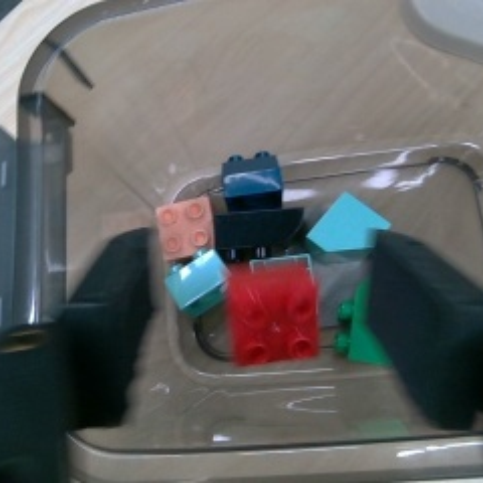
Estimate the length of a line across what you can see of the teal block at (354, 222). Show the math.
Physical span: about 3.0 cm
Edges: (330, 252), (367, 206)
Span in pixels = sqrt((367 - 330)^2 + (252 - 206)^2) = 59 px
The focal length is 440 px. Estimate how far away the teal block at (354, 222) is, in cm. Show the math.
Depth = focal length * physical span / span in pixels = 440 * 3.0 / 59 = 22.4 cm
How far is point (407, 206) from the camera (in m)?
0.254
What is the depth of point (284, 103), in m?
0.283
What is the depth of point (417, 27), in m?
0.279
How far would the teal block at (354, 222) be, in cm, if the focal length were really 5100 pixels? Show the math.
Depth = focal length * physical span / span in pixels = 5100 * 3.0 / 59 = 259.3 cm
